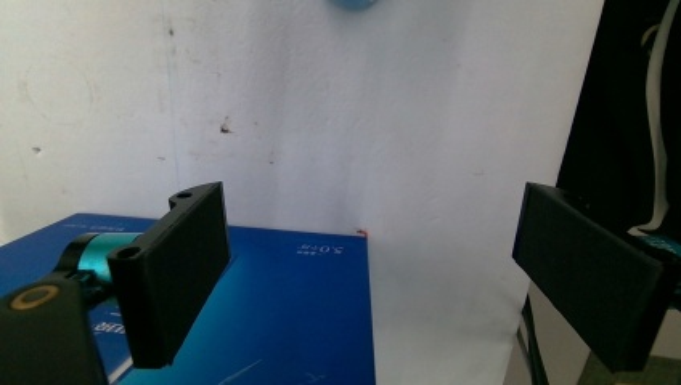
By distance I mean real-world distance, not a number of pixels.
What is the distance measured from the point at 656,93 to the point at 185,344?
441 millimetres

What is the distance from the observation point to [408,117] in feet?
0.847

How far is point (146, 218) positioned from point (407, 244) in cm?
21.8

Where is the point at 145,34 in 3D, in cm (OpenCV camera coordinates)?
(-13.9, -11.3, 24.6)

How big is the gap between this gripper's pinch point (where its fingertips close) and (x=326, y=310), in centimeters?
10.0

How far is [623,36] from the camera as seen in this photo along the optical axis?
31.7 cm

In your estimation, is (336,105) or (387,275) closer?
(336,105)

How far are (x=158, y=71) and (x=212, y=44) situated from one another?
0.046 meters

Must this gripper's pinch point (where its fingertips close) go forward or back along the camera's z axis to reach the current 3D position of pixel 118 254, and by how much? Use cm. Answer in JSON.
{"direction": "back", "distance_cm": 4.7}

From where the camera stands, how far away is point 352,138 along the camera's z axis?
26.4 cm

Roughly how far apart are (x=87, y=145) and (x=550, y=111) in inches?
13.95

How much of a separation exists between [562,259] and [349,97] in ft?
0.647

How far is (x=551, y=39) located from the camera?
238 mm

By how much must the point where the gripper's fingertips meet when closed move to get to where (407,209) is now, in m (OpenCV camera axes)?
(0.044, 0.006, 0.167)

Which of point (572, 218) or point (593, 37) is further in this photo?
point (593, 37)

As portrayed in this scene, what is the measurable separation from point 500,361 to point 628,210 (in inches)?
8.15

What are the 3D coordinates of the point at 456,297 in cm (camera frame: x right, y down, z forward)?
(10.2, 9.2, 30.4)

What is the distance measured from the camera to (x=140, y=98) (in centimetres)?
26.0

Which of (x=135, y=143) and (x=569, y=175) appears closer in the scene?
(x=135, y=143)

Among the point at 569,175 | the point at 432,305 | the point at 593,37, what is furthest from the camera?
the point at 569,175

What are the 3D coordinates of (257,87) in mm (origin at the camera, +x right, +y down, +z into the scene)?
(-61, -77, 255)

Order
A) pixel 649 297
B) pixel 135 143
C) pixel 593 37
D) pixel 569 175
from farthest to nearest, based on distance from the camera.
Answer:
pixel 569 175 > pixel 135 143 > pixel 593 37 > pixel 649 297

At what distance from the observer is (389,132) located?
0.262 metres

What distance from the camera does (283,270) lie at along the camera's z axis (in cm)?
23.0

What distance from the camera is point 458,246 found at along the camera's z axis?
0.949 ft

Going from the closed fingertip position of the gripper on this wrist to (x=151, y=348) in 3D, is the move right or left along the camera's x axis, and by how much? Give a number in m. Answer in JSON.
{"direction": "left", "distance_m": 0.048}

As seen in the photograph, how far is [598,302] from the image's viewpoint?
73 millimetres
